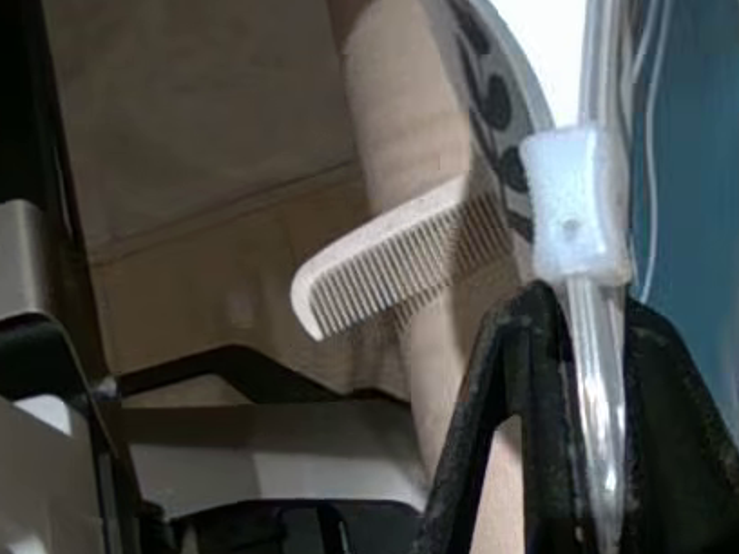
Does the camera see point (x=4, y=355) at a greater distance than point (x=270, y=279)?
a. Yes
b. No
b
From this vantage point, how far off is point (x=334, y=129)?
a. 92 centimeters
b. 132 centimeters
b
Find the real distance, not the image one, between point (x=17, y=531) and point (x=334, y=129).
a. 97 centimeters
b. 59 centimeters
a
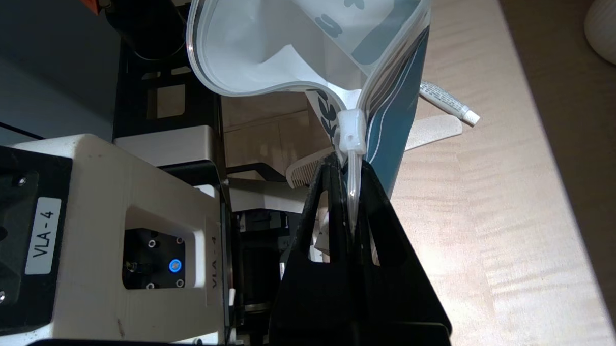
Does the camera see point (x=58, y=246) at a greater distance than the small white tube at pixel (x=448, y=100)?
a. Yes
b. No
b
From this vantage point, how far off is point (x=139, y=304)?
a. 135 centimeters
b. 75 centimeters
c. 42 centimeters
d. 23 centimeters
d
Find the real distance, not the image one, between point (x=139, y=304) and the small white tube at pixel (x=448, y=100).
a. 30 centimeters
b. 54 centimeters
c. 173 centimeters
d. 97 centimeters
a
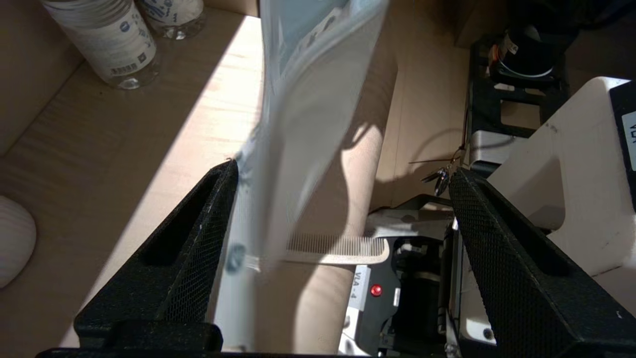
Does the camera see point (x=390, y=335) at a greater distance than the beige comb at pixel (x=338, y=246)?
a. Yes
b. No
a
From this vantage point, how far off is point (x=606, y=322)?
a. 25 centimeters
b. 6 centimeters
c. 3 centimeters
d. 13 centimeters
b
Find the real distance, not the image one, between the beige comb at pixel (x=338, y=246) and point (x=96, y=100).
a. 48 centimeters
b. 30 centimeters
b
